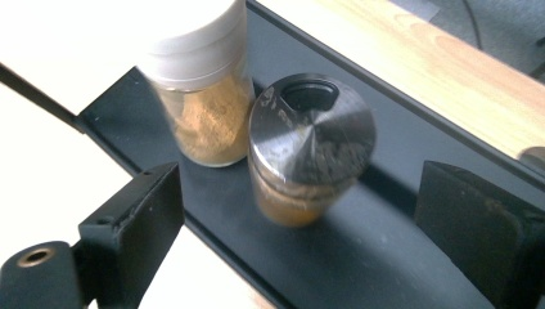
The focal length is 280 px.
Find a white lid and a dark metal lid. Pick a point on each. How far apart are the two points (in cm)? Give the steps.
White lid: pixel (199, 84), depth ≈ 14.2 cm
Dark metal lid: pixel (311, 129), depth ≈ 13.0 cm
Difference in the image plane ≈ 6.0 cm
Depth difference = 14.2 - 13.0 = 1.2 cm
Distance = √(difference in the image plane² + depth difference²) = √(6.0² + 1.2²) = 6.1 cm
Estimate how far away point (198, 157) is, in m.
0.216
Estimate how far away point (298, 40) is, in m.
0.303
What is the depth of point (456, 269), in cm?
21.9
